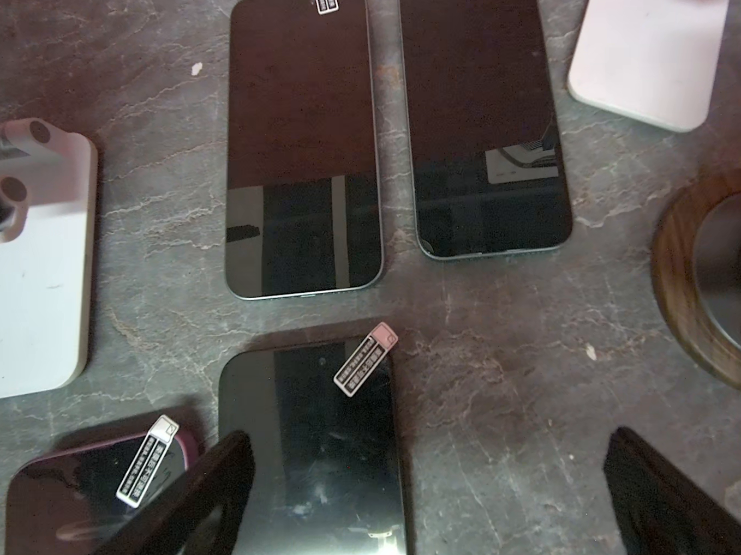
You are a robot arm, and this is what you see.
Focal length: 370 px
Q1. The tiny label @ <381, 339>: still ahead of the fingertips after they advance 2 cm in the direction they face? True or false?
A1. true

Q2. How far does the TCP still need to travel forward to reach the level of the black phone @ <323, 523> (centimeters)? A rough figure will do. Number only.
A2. 2

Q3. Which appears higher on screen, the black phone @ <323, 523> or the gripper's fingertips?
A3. the gripper's fingertips

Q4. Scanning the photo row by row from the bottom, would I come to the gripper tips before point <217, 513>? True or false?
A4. false

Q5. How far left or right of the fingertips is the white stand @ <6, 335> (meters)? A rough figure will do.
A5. left 0.18

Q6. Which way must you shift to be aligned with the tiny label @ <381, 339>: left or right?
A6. left

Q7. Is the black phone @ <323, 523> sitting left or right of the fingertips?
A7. left

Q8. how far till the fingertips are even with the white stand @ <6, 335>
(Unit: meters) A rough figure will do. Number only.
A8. 0.06

